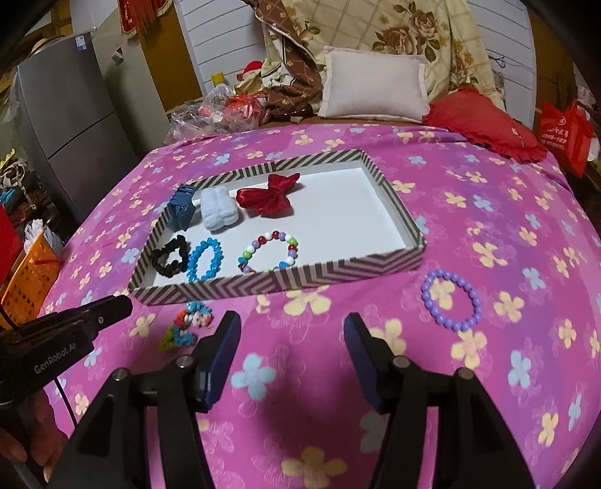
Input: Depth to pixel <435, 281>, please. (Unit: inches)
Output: It's 8 inches away.
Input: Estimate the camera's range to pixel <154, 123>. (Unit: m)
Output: It's roughly 1.24 metres from the lens.
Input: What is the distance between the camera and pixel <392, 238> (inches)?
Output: Around 10 inches.
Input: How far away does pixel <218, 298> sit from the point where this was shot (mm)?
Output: Close to 234 millimetres.
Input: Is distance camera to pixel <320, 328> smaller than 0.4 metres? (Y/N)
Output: Y
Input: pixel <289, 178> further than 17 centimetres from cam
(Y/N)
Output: Y
